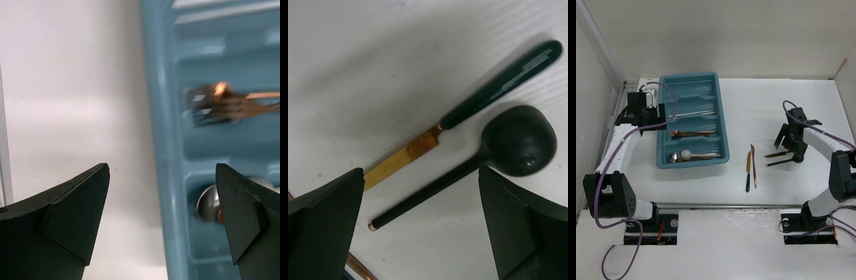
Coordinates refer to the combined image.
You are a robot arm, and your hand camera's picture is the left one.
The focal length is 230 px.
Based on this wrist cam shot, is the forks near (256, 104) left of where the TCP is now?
no
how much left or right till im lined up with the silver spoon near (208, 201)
The lateral shift required before the jaws line up with the silver spoon near (208, 201) is 5.3cm to the right.
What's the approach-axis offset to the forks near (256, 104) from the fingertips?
The along-axis distance from the fingertips to the forks near (256, 104) works out to 12.0cm.
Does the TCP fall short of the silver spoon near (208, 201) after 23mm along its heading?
yes
